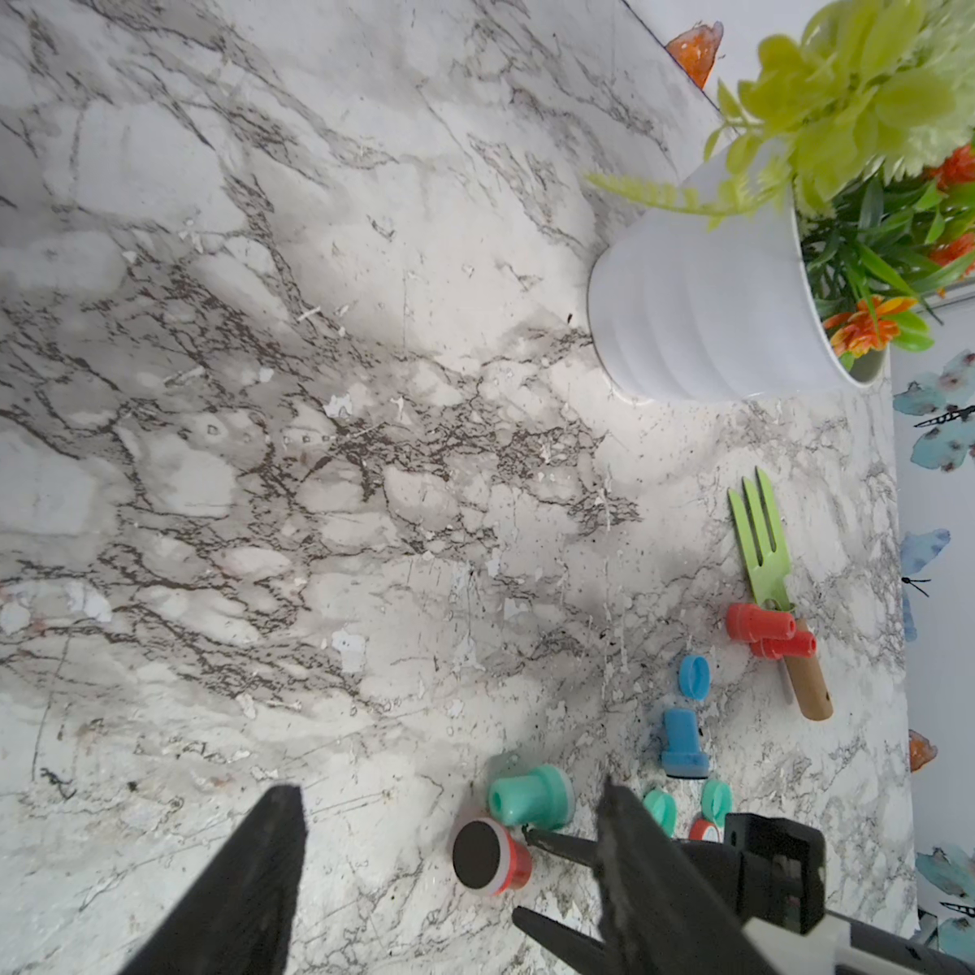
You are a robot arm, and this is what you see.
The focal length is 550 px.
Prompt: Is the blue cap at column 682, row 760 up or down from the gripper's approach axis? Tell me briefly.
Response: It's down.

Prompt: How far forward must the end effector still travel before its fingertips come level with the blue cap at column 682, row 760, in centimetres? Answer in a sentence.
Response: In the gripper's forward direction, the gap from the tips to the blue cap at column 682, row 760 measures 15.7 cm.

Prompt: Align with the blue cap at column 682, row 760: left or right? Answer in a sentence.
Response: Horizontally, the blue cap at column 682, row 760 is offset from the gripper to the right.

